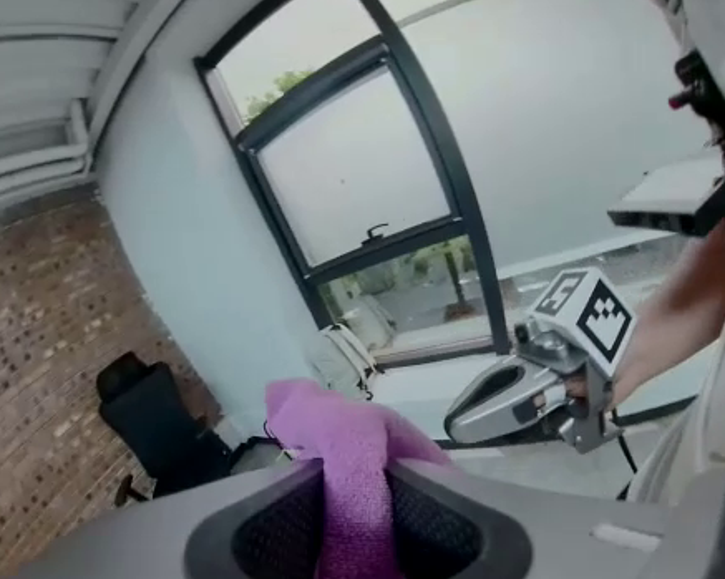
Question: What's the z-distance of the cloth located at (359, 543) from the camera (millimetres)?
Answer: 62 millimetres.

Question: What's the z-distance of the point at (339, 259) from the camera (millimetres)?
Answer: 1306 millimetres.

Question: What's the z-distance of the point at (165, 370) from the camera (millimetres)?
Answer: 1139 millimetres.

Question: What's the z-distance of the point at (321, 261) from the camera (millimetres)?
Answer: 1372 millimetres.

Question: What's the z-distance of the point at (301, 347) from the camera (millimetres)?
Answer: 1255 millimetres.

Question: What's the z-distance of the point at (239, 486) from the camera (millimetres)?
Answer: 62 millimetres.

